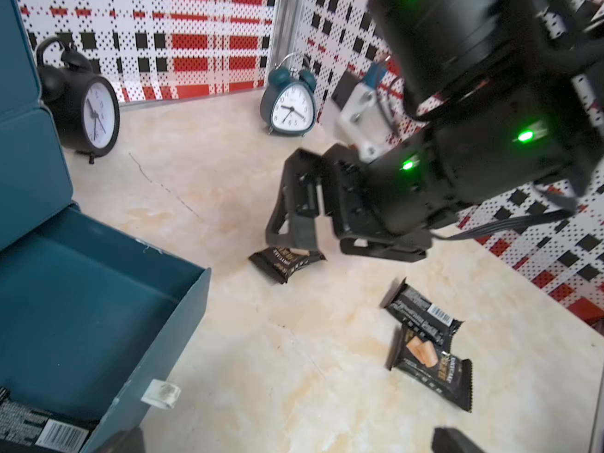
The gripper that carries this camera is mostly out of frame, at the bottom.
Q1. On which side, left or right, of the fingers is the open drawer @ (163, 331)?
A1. left

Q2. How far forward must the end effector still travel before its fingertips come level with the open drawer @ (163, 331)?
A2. roughly 10.9 centimeters

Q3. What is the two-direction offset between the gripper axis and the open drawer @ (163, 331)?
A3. left by 8.3 centimeters / down by 4.3 centimeters

